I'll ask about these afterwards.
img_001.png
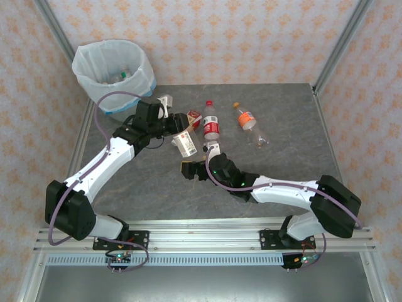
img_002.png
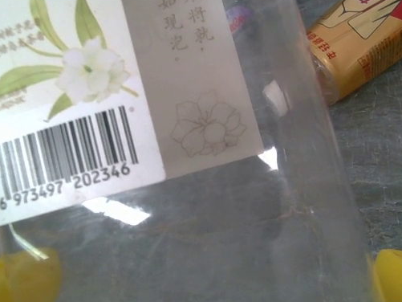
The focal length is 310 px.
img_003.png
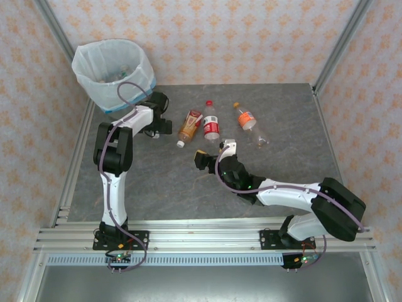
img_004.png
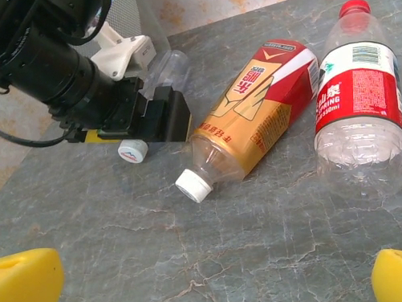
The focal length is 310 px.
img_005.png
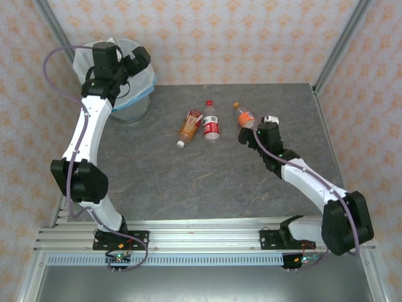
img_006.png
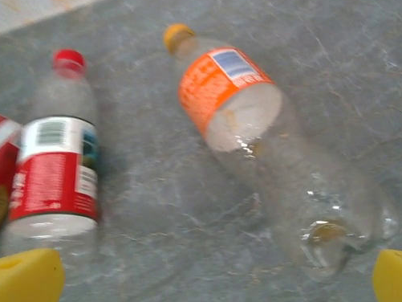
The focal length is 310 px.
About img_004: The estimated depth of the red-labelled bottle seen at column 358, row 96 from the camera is 0.23 meters.
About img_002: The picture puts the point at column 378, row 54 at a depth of 0.24 meters.
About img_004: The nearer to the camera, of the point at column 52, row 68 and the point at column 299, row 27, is the point at column 52, row 68.
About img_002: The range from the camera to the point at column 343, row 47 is 0.23 meters.
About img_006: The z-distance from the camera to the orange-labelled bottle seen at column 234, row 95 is 0.22 meters.
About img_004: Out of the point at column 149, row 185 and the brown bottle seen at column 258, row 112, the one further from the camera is the point at column 149, row 185.
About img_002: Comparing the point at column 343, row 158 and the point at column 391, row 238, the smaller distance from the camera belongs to the point at column 391, row 238.
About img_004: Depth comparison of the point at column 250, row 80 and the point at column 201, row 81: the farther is the point at column 201, row 81.
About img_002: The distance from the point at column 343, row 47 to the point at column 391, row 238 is 0.14 meters.
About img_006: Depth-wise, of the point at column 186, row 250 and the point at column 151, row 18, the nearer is the point at column 186, row 250.
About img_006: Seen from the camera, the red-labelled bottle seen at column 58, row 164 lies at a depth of 0.26 meters.
